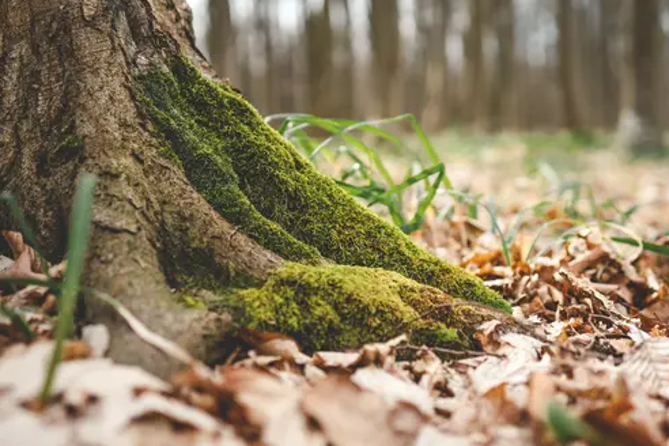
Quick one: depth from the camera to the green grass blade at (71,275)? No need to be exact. 484 mm
